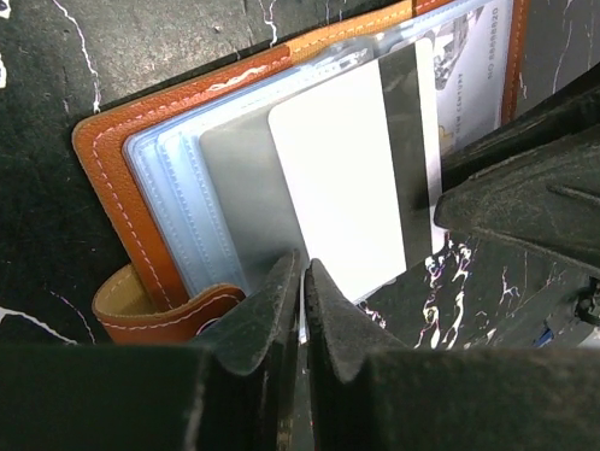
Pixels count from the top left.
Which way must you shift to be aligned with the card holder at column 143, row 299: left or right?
left
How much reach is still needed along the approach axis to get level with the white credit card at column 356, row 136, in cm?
about 2.2 centimetres
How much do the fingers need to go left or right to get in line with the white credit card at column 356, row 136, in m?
right by 0.016 metres
